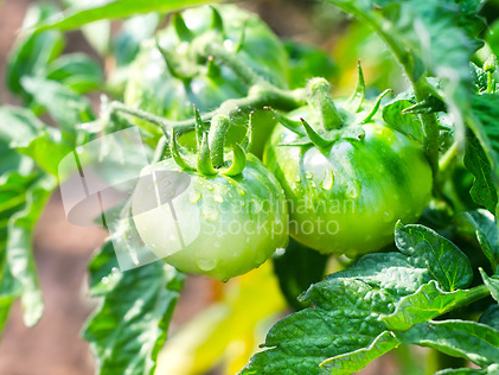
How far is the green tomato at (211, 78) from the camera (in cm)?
61.7
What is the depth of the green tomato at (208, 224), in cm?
55.0
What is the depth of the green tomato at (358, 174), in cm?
56.1
